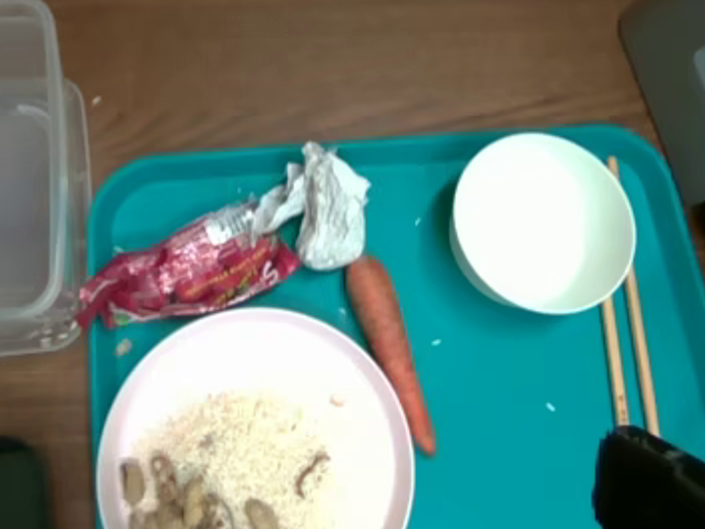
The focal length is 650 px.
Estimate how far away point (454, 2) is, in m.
0.512
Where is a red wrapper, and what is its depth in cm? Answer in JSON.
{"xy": [214, 266], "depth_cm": 41.5}
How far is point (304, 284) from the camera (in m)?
0.432
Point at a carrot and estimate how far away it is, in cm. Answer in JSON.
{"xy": [370, 286], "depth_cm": 41.1}
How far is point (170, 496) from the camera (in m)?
0.376
